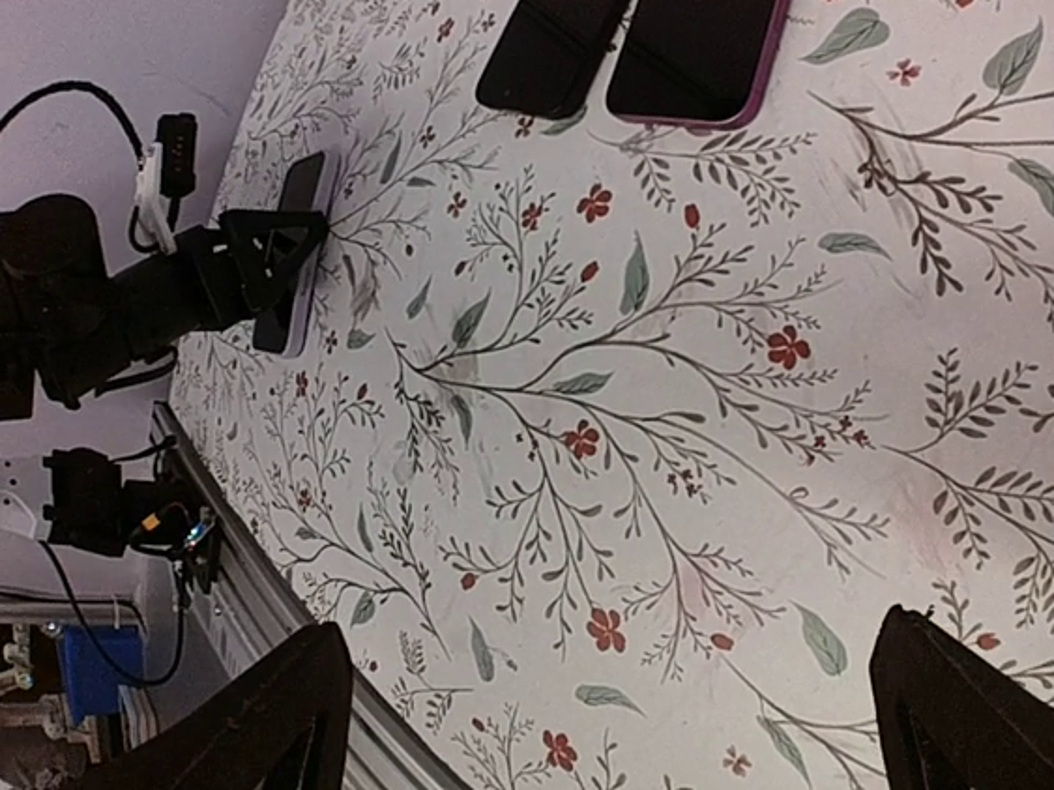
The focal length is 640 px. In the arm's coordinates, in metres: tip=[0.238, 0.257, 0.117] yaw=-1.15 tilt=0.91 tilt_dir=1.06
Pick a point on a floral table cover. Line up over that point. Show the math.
Floral table cover: pixel (643, 407)
Going straight down, the gripper lands at: (828, 573)
Offset right in the picture ≈ -0.065 m
Offset up in the picture ≈ 0.059 m
Picture right, in the arm's axes = (cos(yaw), sin(yaw)) = (cos(-1.15), sin(-1.15)) = (0.408, -0.913)
Picture up, in the arm's axes = (-sin(yaw), cos(yaw)) = (0.913, 0.408)
Move = offset right * picture right + offset up * picture up = -0.065 * (0.408, -0.913) + 0.059 * (0.913, 0.408) = (0.027, 0.083) m
Target = tip + move = (0.238, 0.257) + (0.027, 0.083) = (0.265, 0.340) m
Distance to move = sqrt(0.027^2 + 0.083^2) = 0.087 m
Already lined up (within 0.02 m)? 0.087 >= 0.02, so no
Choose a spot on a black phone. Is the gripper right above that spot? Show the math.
Black phone: pixel (701, 42)
Going straight down, the gripper lands at: (828, 573)
Offset right in the picture ≈ -0.023 m
Offset up in the picture ≈ 0.194 m
Picture right, in the arm's axes = (cos(yaw), sin(yaw)) = (cos(-1.15), sin(-1.15)) = (0.408, -0.913)
Picture up, in the arm's axes = (-sin(yaw), cos(yaw)) = (0.913, 0.408)
Move = offset right * picture right + offset up * picture up = -0.023 * (0.408, -0.913) + 0.194 * (0.913, 0.408) = (0.168, 0.100) m
Target = tip + move = (0.238, 0.257) + (0.168, 0.100) = (0.406, 0.357) m
Distance to move = sqrt(0.168^2 + 0.100^2) = 0.196 m
Lined up (within 0.02 m)? 0.196 >= 0.02, so no
